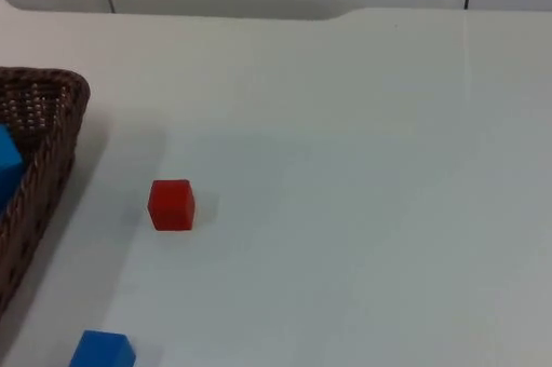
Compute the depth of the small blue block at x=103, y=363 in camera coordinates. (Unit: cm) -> The camera is separated from the small blue block at x=103, y=363 by 41.4 cm.
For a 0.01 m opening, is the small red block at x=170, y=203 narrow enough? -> No
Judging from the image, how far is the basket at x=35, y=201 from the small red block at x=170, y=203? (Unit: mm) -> As the crow flies, the basket at x=35, y=201 to the small red block at x=170, y=203 is 94 mm.
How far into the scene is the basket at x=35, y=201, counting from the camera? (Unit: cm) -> Looking through the camera, the basket at x=35, y=201 is about 46.3 cm away.
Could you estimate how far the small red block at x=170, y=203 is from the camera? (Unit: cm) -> The small red block at x=170, y=203 lies at roughly 50.3 cm from the camera.
